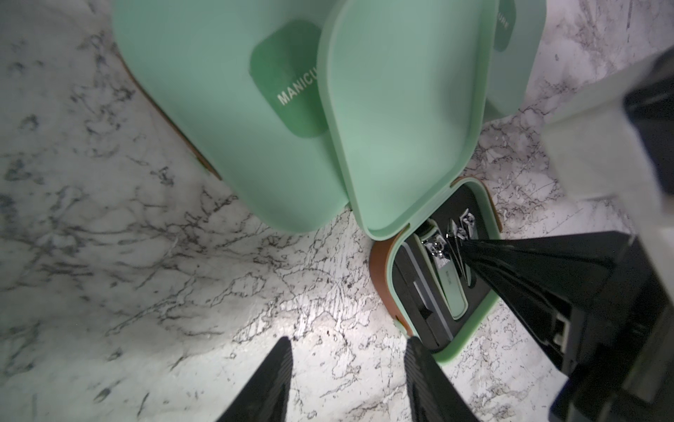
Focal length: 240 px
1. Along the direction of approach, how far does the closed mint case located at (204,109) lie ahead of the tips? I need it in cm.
3.0
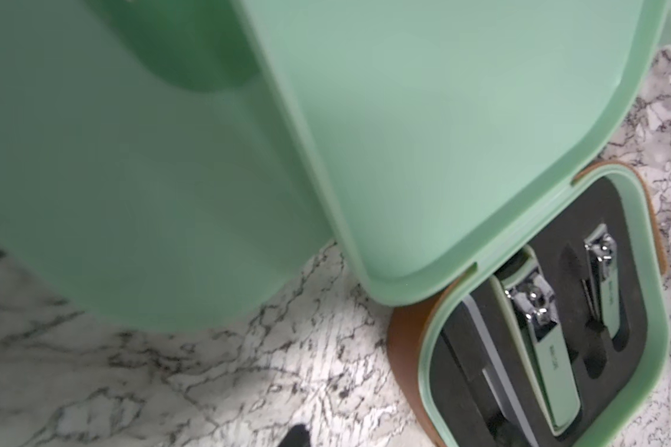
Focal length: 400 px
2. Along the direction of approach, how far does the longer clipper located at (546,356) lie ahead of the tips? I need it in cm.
4.2
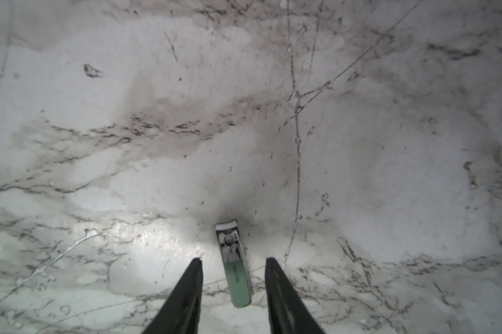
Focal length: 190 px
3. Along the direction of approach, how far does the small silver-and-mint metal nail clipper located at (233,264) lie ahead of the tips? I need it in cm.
0.8
